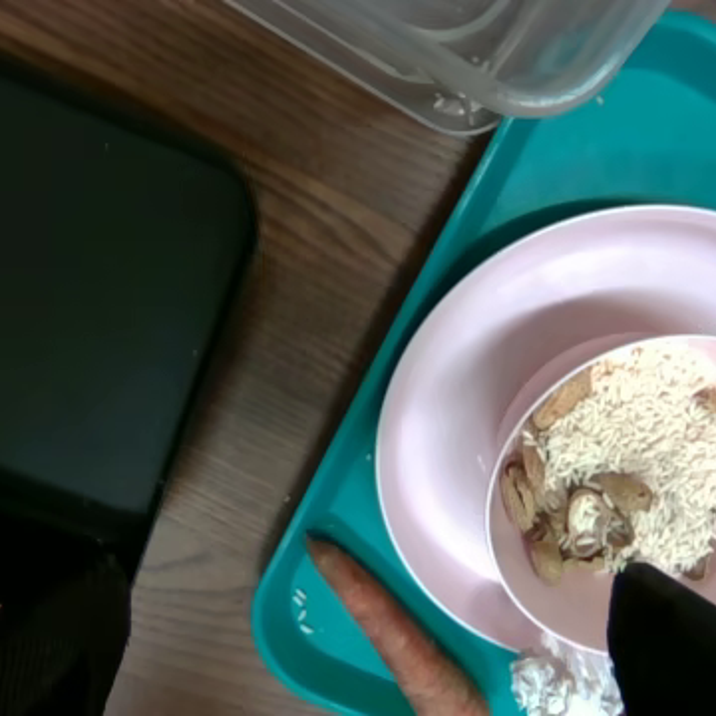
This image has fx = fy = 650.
Question: If I poke the round pinkish plate at 637,269 on its right side, will it slide toward the centre of the photo?
Answer: Yes.

Question: Hooking the round pinkish plate at 637,269 and towing it leftward across the picture would take it which way, away from the centre or toward the centre?
Answer: Toward the centre.

